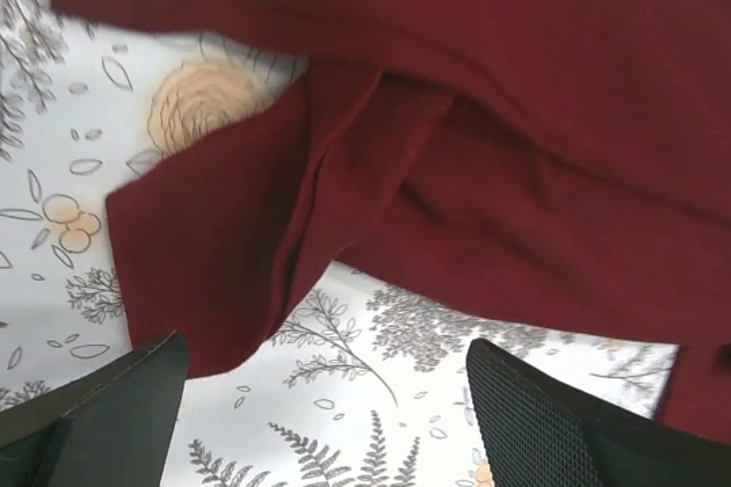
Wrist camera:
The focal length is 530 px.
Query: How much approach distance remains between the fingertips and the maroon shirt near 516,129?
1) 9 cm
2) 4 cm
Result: 1)
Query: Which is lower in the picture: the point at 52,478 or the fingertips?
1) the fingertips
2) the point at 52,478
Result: 2)
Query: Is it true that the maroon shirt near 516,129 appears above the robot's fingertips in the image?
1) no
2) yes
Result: 2)
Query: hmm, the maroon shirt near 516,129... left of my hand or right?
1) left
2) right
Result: 2)
